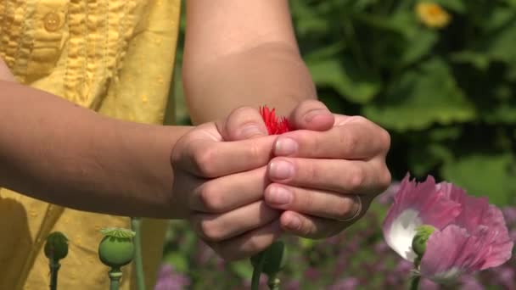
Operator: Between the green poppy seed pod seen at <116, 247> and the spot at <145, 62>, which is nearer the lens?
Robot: The green poppy seed pod seen at <116, 247>
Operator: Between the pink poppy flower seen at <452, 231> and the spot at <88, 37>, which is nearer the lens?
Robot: The pink poppy flower seen at <452, 231>
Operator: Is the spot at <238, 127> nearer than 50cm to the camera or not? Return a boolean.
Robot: False
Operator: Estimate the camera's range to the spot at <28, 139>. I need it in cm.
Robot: Approx. 117.2cm
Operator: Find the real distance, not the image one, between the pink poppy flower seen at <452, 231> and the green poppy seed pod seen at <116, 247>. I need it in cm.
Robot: Approx. 21.3cm
